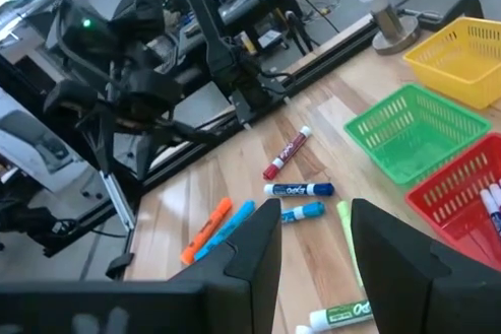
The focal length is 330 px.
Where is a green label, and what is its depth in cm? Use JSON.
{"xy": [352, 312], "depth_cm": 30.7}
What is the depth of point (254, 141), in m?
0.69
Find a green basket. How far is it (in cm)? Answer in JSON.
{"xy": [416, 130], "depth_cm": 46.1}
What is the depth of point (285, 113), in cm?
70.8
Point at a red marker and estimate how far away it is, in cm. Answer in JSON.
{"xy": [296, 144], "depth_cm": 57.8}
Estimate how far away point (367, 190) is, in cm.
43.1
